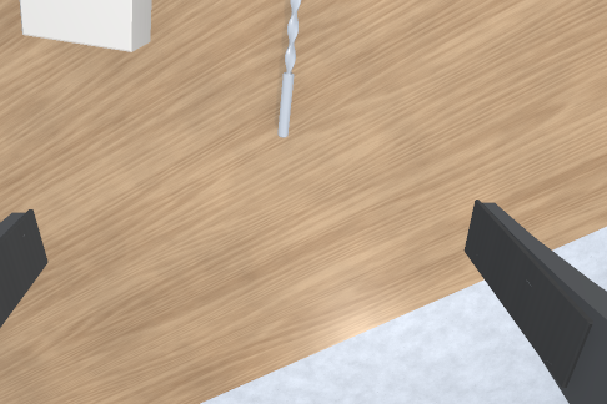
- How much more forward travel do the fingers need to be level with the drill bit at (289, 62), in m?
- 0.154m.
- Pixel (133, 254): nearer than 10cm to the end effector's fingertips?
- No.
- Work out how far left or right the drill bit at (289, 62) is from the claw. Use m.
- 0.015m right.
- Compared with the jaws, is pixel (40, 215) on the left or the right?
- Left.
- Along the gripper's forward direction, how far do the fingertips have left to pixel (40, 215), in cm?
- 15.9cm.
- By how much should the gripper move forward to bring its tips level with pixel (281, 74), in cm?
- 15.8cm.
